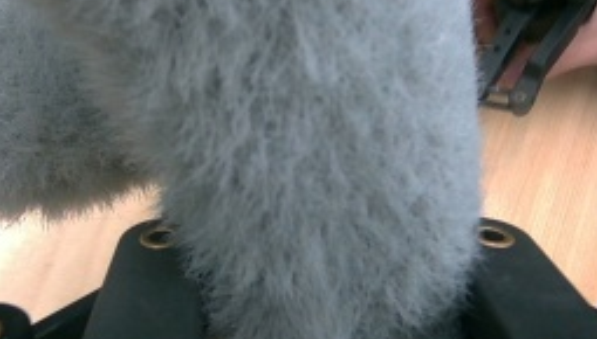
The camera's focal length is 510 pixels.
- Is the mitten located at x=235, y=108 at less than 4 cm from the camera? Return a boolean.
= false
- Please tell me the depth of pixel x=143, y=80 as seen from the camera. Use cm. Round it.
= 6
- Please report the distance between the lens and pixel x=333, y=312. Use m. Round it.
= 0.07
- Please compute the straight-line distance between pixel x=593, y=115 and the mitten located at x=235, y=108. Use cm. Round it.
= 36
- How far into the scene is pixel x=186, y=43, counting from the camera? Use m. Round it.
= 0.06
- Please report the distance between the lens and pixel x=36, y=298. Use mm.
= 212
